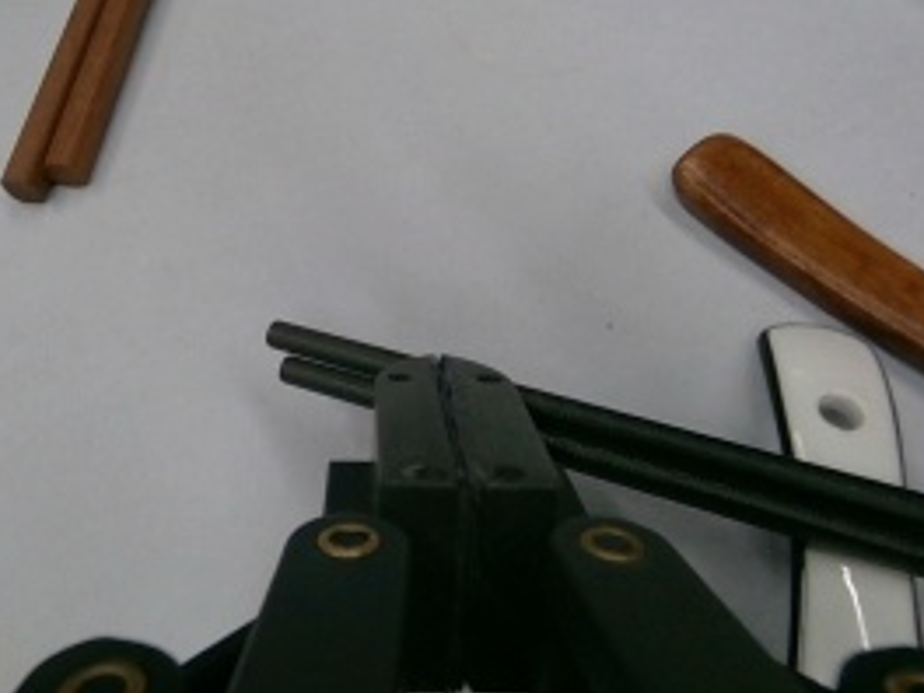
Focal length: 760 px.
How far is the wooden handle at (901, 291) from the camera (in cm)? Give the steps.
Physical size ≈ 1.3 cm
Opposite edges: (873, 335), (917, 268)
Size in pixels = √((917 − 873)² + (335 − 268)²) = 80 px
Distance from the camera = focal length × physical size ÷ size in pixels = 760 × 1.3 ÷ 80 = 12.3 cm
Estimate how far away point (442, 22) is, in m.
0.164
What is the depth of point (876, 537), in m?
0.098
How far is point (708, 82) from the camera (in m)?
0.149
